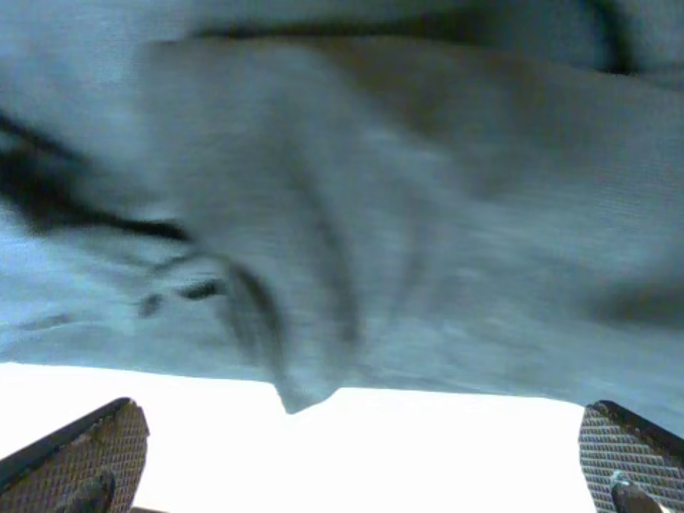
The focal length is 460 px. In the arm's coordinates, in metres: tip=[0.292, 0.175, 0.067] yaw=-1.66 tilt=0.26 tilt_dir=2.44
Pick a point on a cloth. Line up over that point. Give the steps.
Cloth: at (319, 214)
Going straight down, the gripper lands at: (395, 232)
Error right in the image ≈ -0.023 m
Error up in the image ≈ 0.009 m
Image right, in the arm's axes = (cos(yaw), sin(yaw)) = (cos(-1.66), sin(-1.66)) = (-0.089, -0.996)
Image up, in the arm's axes = (-sin(yaw), cos(yaw)) = (0.996, -0.089)
Move = error right × image right + error up × image up = -0.023 × (-0.089, -0.996) + 0.009 × (0.996, -0.089) = (0.011, 0.022) m
Goal = tip + move = (0.292, 0.175) + (0.011, 0.022) = (0.303, 0.197) m
Length of the move = √(0.011² + 0.022²) = 0.025 m
Lined up before the move (within 0.02 m)? 0.025 ≥ 0.02, so no
